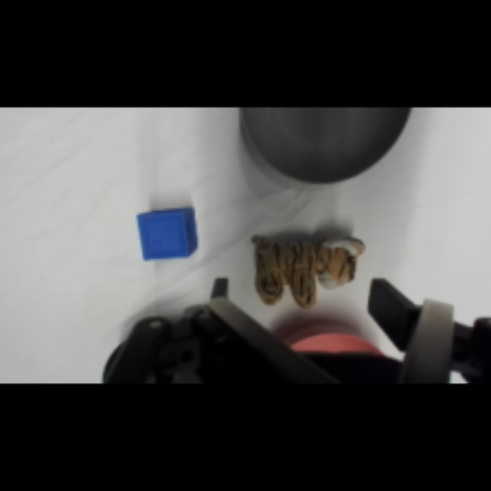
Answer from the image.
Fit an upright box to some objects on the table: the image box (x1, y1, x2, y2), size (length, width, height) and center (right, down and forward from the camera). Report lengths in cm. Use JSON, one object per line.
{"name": "tiger plush toy", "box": [252, 237, 366, 309], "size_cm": [12.6, 7.0, 7.6], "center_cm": [7.7, 2.7, 32.7]}
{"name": "blue cube", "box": [138, 208, 197, 261], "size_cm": [6.1, 5.7, 4.9], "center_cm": [-9.3, -1.7, 33.4]}

